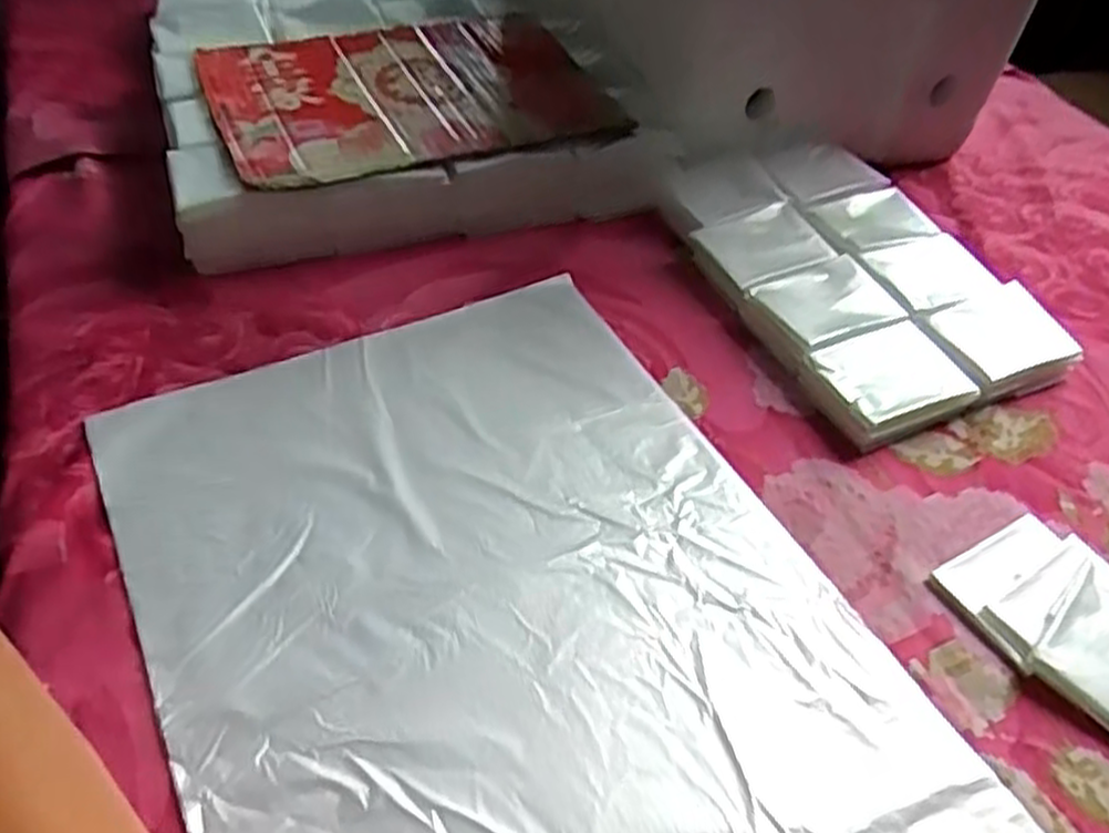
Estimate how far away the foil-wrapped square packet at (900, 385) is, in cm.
52.1
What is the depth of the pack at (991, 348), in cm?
55.1
